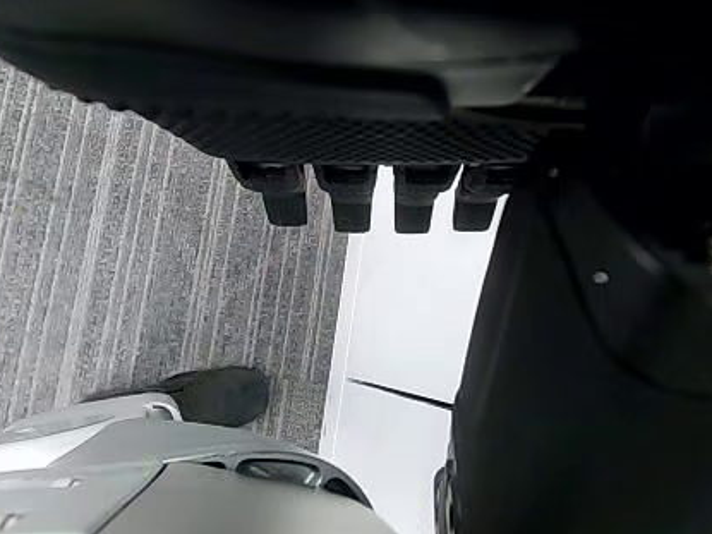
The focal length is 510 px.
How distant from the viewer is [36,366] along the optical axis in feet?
1.822

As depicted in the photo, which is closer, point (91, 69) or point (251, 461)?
point (91, 69)

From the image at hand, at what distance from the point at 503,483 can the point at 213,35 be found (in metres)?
0.058

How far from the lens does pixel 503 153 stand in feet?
0.228

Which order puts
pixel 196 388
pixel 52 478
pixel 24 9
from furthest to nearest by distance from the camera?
pixel 196 388 → pixel 52 478 → pixel 24 9

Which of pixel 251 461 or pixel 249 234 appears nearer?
pixel 251 461

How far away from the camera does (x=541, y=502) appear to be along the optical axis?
0.058m

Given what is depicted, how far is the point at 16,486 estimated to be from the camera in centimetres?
7.0

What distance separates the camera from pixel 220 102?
56 mm

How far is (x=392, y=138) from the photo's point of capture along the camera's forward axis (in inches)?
2.75

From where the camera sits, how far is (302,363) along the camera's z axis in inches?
24.37

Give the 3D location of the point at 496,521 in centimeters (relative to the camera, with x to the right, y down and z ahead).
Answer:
(1.8, 3.2, 6.4)

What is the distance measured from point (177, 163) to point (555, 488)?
611 mm

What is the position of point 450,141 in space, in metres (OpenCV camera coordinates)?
(0.013, -0.017, 0.069)

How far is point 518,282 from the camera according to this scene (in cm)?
5.6

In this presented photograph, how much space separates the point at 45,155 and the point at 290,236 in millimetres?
271

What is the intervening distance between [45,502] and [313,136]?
59mm

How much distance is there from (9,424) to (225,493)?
1.961 ft

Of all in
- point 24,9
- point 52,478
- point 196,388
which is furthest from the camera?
point 196,388

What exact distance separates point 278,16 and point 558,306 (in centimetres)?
3.8

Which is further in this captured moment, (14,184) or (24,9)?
(14,184)

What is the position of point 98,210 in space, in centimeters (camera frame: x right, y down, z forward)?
(-27.9, -6.1, 58.2)

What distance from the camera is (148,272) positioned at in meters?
0.586
